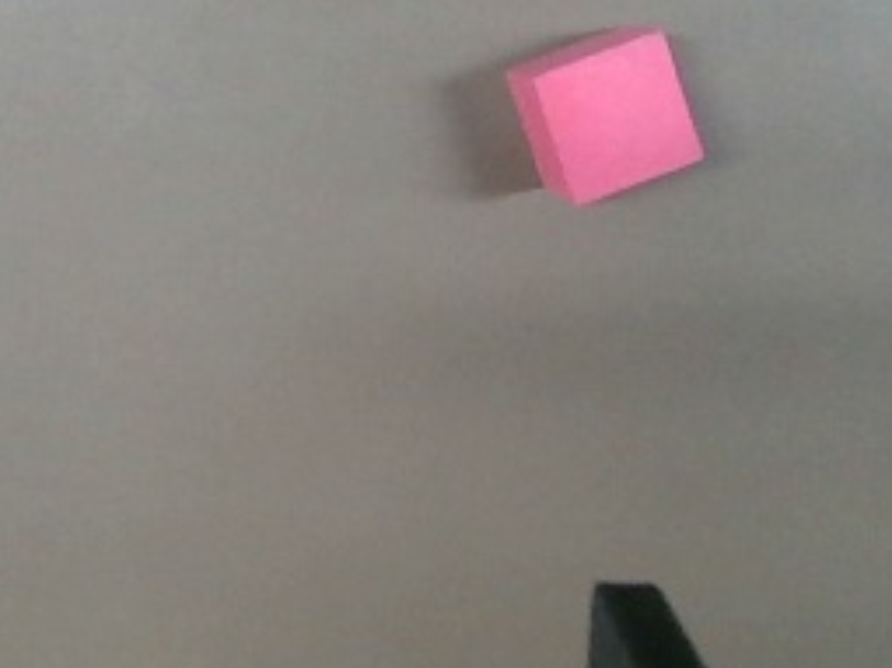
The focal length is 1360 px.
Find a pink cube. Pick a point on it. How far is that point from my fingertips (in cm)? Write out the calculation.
Where the fingertips would meet: pixel (191, 660), depth: about 16.4 cm
Pink cube: pixel (603, 99), depth: about 57.5 cm
Ahead = object depth - fingertip depth = 57.5 - 16.4 = 41.1 cm
Right of the fingertips: about 14.9 cm
Down from the fingertips: about -8.3 cm
Straight-line distance = sqrt(ahead^2 + right^2 + down^2) = sqrt(41.1^2 + 14.9^2 + (-8.3)^2) = 44.5 cm
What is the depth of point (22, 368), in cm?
64.4
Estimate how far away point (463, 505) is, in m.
0.66
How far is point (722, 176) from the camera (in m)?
0.64
